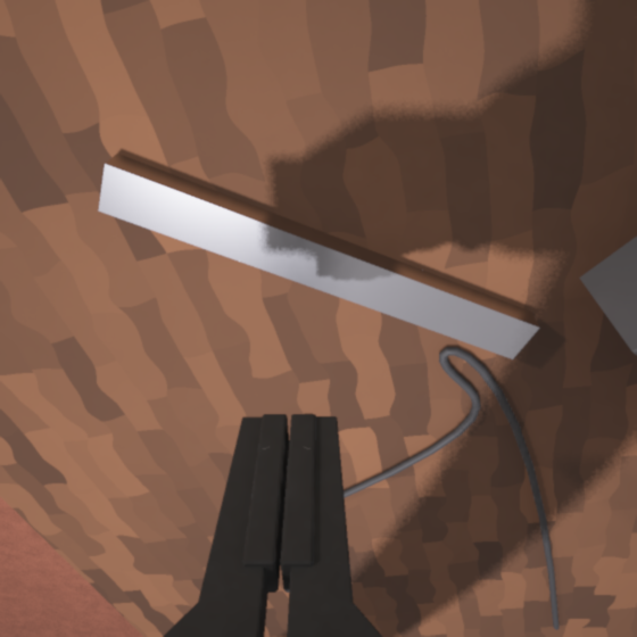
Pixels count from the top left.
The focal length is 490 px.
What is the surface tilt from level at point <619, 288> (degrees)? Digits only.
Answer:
90
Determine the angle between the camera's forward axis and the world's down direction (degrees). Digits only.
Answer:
37
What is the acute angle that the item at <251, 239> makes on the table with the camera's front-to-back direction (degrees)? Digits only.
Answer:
72
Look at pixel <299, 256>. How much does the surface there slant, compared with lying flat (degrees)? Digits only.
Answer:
0
